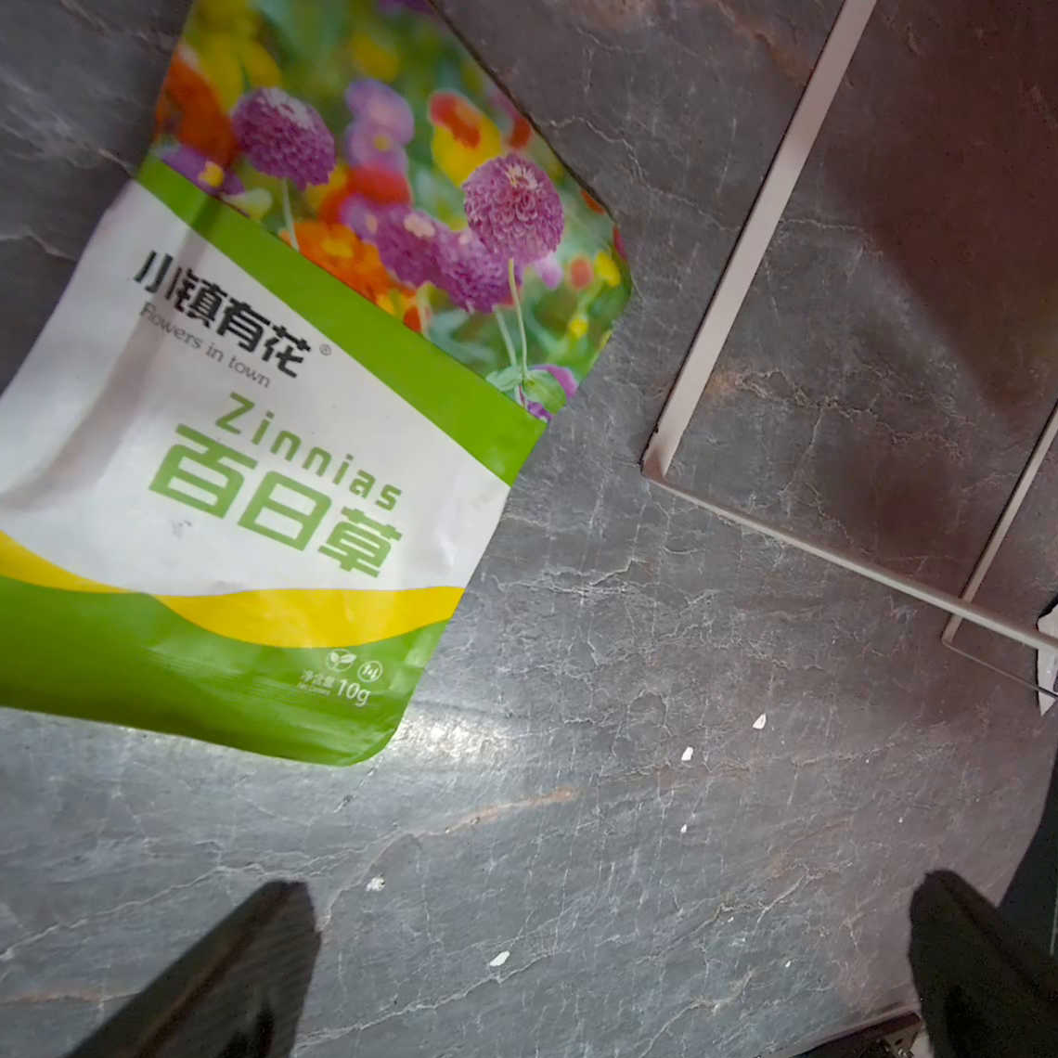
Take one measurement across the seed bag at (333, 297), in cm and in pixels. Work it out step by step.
Physical span ≈ 17.3 cm
Opposite edges: (110, 721), (465, 49)
Span in the image = sqrt((465 - 110)^2 + (721 - 49)^2) = 760 px
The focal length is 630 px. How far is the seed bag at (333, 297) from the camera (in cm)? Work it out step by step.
Depth = focal length * physical span / span in the image = 630 * 17.3 / 760 = 14.3 cm
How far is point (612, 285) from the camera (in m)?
0.190
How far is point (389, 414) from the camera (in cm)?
16.4
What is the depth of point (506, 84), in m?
0.167
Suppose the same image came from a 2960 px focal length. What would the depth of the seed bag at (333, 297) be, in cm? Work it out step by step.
Depth = focal length * physical span / span in the image = 2960 * 17.3 / 760 = 67.4 cm
